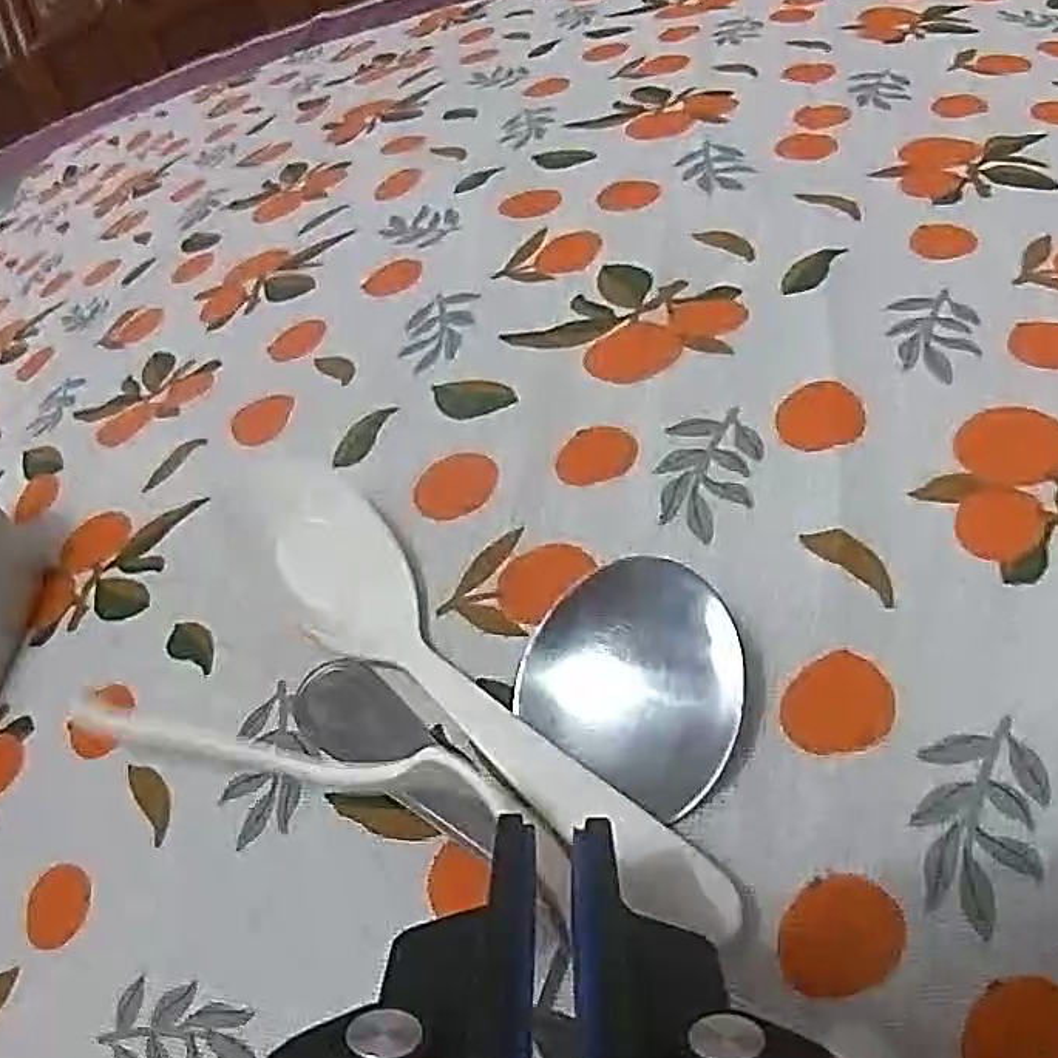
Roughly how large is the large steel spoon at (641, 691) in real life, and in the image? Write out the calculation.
True size: about 3.9 cm
Endpoints: (586, 767), (714, 592)
Size in pixels = sqrt((714 - 586)^2 + (767 - 592)^2) = 217 px
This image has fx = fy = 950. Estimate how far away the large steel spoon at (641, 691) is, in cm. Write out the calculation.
Distance = focal length * true size / size in pixels = 950 * 3.9 / 217 = 17.1 cm
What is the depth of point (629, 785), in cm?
16.3
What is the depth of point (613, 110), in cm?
33.5
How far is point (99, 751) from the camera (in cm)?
21.0
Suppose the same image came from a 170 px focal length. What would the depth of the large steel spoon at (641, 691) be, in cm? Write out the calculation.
Distance = focal length * true size / size in pixels = 170 * 3.9 / 217 = 3.1 cm
